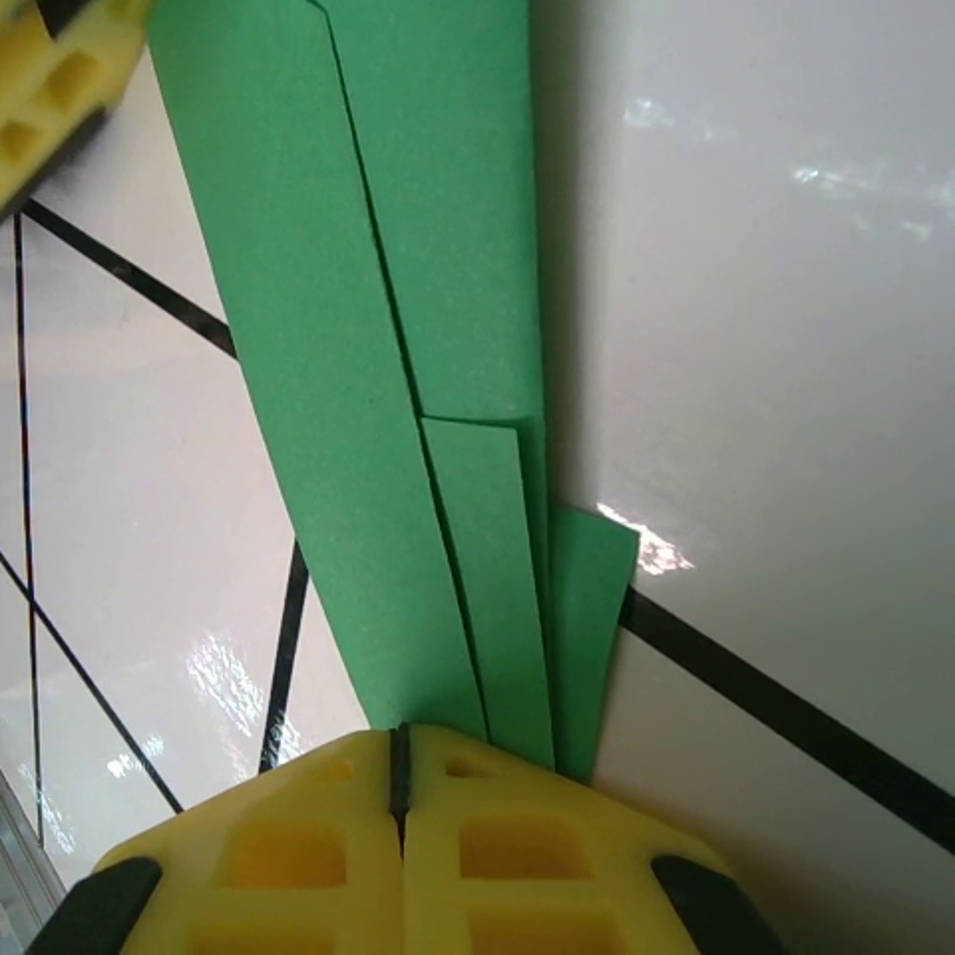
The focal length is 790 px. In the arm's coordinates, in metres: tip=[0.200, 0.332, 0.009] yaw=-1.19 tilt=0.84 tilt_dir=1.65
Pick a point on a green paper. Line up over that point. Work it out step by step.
Green paper: at (474, 456)
Spot straight below the gripper: (430, 761)
Gap right in the image ≈ 0.012 m
Gap up in the image ≈ 0.040 m
Image right, in the arm's axes = (cos(yaw), sin(yaw)) = (cos(-1.19), sin(-1.19)) = (0.372, -0.928)
Image up, in the arm's axes = (-sin(yaw), cos(yaw)) = (0.928, 0.372)
Move = gap right × image right + gap up × image up = 0.012 × (0.372, -0.928) + 0.040 × (0.928, 0.372) = (0.042, 0.004) m
Target = tip + move = (0.200, 0.332) + (0.042, 0.004) = (0.242, 0.336) m
Distance to move = √(0.042² + 0.004²) = 0.042 m
Lined up already (within 0.02 m)? 0.042 ≥ 0.02, so no
